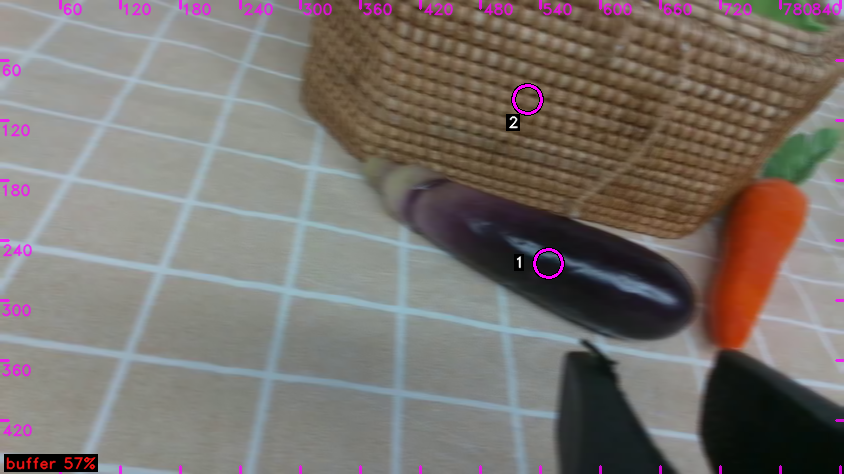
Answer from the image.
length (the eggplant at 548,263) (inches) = 6.3
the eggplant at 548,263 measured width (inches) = 1.5
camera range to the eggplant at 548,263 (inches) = 10.0
